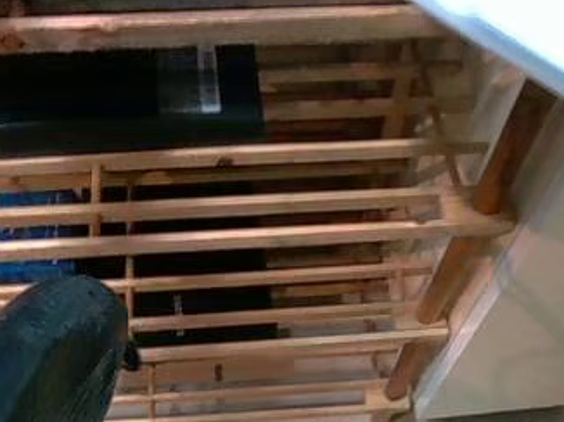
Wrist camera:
Camera distance of the surface at (x=530, y=225)?
A) 50.8 cm
B) 21.2 cm
C) 32.8 cm
D) 78.7 cm
A
For this image, determine the depth of the surface at (x=19, y=140).
A) 53.2 cm
B) 32.2 cm
A
Any idea how far the surface at (x=19, y=140) is from the surface at (x=6, y=384)?
A) 27.7 cm
B) 50.1 cm
B
Depth reading at the surface at (x=21, y=315)?
A) 5.1 cm
B) 7.7 cm
B
Camera distance of the surface at (x=194, y=134)?
A) 27.3 cm
B) 54.6 cm
B
Quick one: depth of the surface at (x=237, y=417)?
A) 87.5 cm
B) 335.5 cm
C) 171.3 cm
A
